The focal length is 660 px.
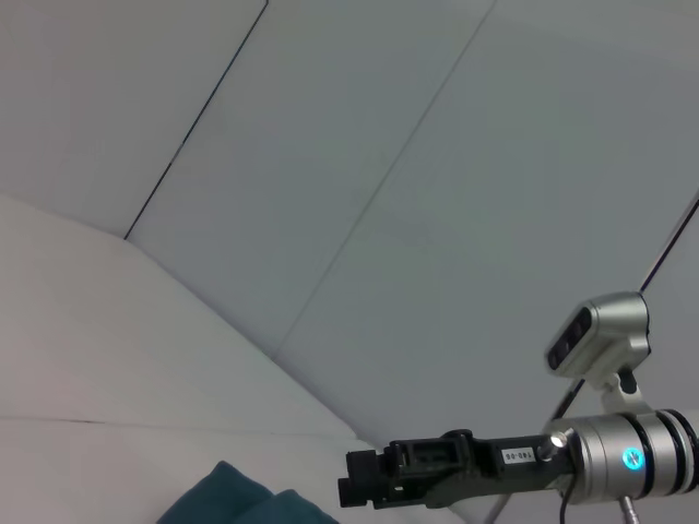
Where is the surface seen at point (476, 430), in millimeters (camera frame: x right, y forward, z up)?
(164, 815, -201)

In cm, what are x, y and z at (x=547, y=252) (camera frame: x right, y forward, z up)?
(25.3, 82.2, 1.7)

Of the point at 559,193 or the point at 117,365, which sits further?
the point at 559,193

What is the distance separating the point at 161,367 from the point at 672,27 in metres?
0.716

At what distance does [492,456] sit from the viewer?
0.416 metres

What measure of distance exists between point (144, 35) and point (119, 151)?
188 millimetres

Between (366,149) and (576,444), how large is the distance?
2.110 feet

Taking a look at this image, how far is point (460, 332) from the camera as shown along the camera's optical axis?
853 millimetres

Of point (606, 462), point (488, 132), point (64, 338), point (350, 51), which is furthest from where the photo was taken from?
point (350, 51)

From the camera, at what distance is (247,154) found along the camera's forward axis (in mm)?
1103

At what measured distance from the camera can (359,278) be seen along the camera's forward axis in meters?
0.943

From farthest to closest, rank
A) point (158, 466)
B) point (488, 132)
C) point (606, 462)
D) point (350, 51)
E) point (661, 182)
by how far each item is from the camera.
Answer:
point (350, 51) → point (488, 132) → point (661, 182) → point (158, 466) → point (606, 462)

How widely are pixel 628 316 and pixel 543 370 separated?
0.353 meters

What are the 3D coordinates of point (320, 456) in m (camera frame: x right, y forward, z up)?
(-0.023, 0.706, -0.202)

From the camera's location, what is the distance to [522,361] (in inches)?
31.79

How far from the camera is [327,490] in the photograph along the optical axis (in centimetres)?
63.2

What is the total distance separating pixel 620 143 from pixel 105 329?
2.065 feet

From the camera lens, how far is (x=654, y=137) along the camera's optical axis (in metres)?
0.791

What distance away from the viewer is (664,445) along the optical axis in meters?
0.427

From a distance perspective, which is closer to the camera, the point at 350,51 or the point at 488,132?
the point at 488,132

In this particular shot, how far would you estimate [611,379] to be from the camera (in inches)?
18.72

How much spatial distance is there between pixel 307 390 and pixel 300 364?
40 millimetres

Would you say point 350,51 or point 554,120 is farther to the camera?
point 350,51
